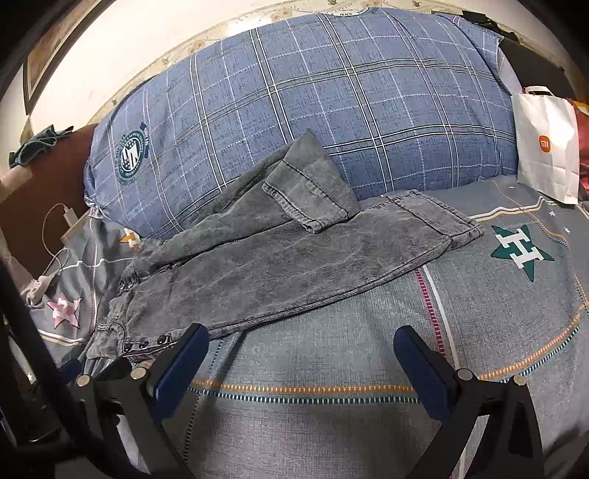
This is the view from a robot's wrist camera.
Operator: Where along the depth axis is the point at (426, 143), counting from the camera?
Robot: roughly 360 mm
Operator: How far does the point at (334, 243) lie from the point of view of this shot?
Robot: roughly 311 mm
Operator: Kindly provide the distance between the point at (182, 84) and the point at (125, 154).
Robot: roughly 253 mm
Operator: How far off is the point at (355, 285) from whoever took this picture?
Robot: roughly 229 mm
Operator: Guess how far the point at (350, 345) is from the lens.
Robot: roughly 180 mm
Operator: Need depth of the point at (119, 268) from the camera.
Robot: roughly 446 mm
